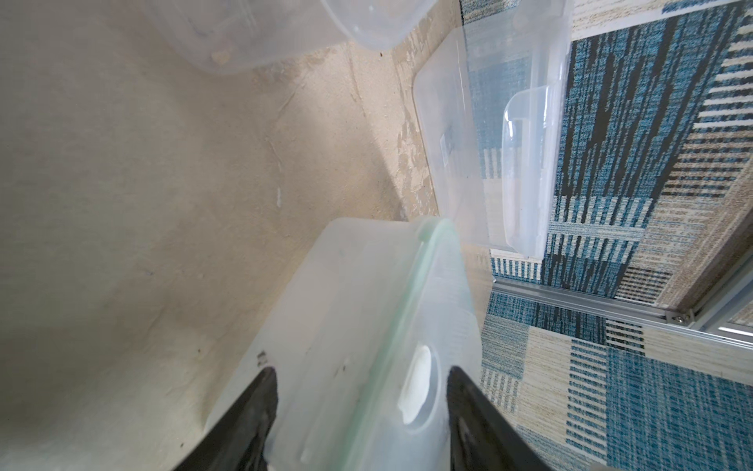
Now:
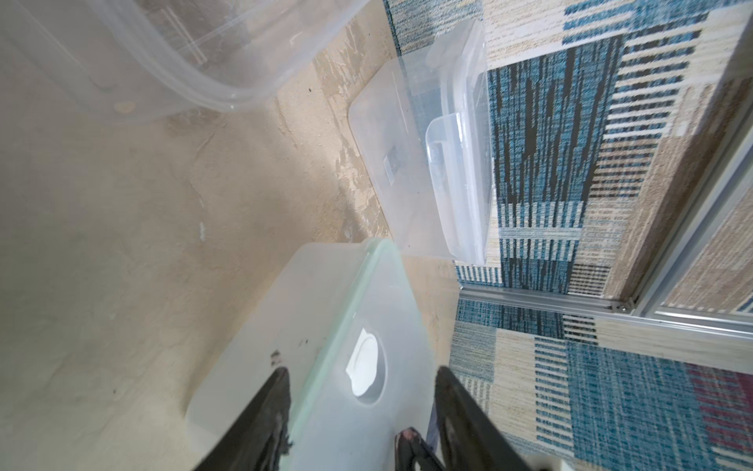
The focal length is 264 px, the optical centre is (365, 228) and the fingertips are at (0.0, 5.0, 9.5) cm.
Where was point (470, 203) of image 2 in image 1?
[541, 190]
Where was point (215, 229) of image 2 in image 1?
[289, 196]
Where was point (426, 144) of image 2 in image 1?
[502, 121]
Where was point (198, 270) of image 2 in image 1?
[274, 237]
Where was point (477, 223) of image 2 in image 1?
[544, 213]
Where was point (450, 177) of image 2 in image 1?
[524, 160]
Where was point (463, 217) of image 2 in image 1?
[530, 205]
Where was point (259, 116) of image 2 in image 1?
[334, 79]
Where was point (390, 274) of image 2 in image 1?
[447, 266]
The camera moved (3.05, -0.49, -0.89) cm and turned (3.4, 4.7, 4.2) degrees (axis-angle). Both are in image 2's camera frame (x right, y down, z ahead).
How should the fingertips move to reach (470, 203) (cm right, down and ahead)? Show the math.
Same point in image 1: (541, 190)
Lens distortion: small
Corrected for the turn = (541, 190) rotated by (-3.4, -4.7, -4.2) degrees = (508, 196)
Disparity in x = 508 − 470 = 38 px
Pixels from centre = 508 − 365 = 143 px
Depth = (focal length × move right − pixels from centre × move ahead) / disparity = (264 × 3.05 − 143 × (-0.89)) / 38 = (805.2 − (-127.27)) / 38 = 932.47 / 38 = 24.5 cm
Right of the camera = (x − centre x) × depth / focal length = (470 − 365) × 24.5 / 264 = 9.7 cm
Down from the camera = (y − centre y) × depth / focal length = (203 − 228) × 24.5 / 264 = -2.3 cm
From the fingertips = (right, down, depth) − fingertips = (9.7, -2.3, 24.5) − (0.0, 5.0, 9.5) = (9.7, -7.3, 15.0) cm
Between the fingers? no
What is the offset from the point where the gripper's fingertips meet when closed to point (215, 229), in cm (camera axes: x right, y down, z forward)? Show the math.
Same point in image 1: (289, 196)
Lens distortion: small
Corrected for the turn = (289, 196) rotated by (-3.4, -4.7, -4.2) degrees = (264, 218)
Disparity in x = 264 − 215 = 49 px
Pixels from centre = 264 − 365 = -101 px
Depth = (focal length × move right − pixels from centre × move ahead) / disparity = (264 × 3.05 − (-101) × (-0.89)) / 49 = (805.2 − 89.89) / 49 = 715.31 / 49 = 14.6 cm
Right of the camera = (x − centre x) × depth / focal length = (215 − 365) × 14.6 / 264 = -8.3 cm
Down from the camera = (y − centre y) × depth / focal length = (229 − 228) × 14.6 / 264 = 0.1 cm
From the fingertips = (right, down, depth) − fingertips = (-8.3, 0.1, 14.6) − (0.0, 5.0, 9.5) = (-8.3, -4.9, 5.1) cm
Between the fingers? no
